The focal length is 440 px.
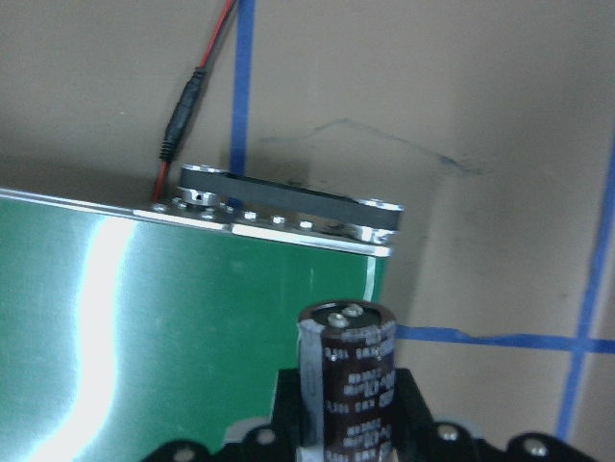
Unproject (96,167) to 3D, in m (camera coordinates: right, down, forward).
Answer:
(-0.137, -0.038, 0.280)

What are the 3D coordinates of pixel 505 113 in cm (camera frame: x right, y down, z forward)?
(11.8, -7.0, 27.2)

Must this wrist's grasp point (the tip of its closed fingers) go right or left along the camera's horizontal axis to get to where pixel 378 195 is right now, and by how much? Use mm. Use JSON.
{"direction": "right", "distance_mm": 30}

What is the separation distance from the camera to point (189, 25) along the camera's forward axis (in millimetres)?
265

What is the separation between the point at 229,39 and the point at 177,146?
0.071 metres

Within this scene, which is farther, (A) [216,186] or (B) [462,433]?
(A) [216,186]

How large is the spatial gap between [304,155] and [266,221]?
0.070 m

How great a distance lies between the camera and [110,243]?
0.717 ft

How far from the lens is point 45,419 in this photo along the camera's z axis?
0.767 feet

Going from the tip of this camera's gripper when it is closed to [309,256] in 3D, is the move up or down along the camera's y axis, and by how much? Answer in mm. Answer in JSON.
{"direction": "up", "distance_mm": 46}

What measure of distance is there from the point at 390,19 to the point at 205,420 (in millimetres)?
248

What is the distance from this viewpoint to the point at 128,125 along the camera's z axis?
0.903 ft

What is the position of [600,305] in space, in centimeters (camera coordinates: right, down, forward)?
(18.9, 5.1, 29.2)

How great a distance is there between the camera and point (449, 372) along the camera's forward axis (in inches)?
11.86

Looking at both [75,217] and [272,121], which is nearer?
[75,217]

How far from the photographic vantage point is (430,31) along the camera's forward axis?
0.264 metres

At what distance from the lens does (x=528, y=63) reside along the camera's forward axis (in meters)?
0.266

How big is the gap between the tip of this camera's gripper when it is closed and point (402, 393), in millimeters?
31

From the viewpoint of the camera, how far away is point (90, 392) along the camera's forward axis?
231mm

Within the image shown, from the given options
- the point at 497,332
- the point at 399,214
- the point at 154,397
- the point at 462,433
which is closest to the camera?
the point at 462,433

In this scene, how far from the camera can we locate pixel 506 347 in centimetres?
29.8

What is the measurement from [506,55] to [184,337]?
245 millimetres

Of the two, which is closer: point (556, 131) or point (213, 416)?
point (213, 416)

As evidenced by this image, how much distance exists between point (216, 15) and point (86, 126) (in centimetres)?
10.5

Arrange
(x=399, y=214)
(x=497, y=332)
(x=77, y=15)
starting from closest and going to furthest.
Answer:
(x=399, y=214)
(x=77, y=15)
(x=497, y=332)

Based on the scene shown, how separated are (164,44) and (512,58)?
209mm

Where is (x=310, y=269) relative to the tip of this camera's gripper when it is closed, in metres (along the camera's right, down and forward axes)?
(-0.012, -0.039, 0.058)
